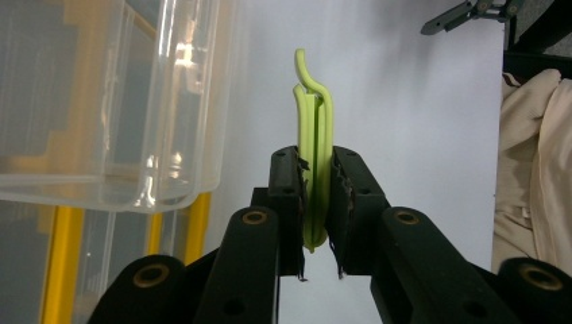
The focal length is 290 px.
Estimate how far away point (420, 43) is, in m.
0.36
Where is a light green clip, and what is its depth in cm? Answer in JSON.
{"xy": [312, 97], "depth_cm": 9.9}
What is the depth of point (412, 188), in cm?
35.4
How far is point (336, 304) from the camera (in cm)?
35.6
